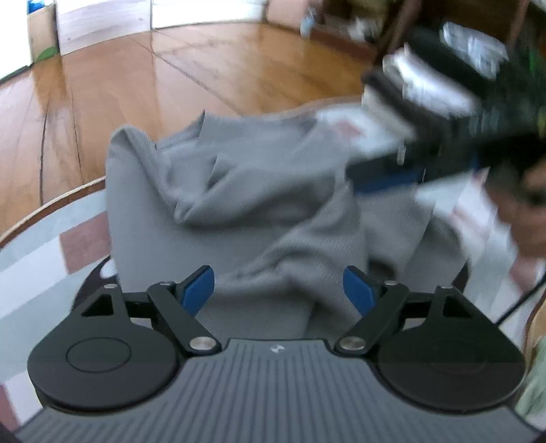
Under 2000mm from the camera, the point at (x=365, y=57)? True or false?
true
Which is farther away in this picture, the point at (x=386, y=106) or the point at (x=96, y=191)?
the point at (x=386, y=106)
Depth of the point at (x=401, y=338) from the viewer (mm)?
60mm
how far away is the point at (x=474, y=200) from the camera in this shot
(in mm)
380mm
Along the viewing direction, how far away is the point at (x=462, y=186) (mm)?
396mm
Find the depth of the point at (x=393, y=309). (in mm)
76mm
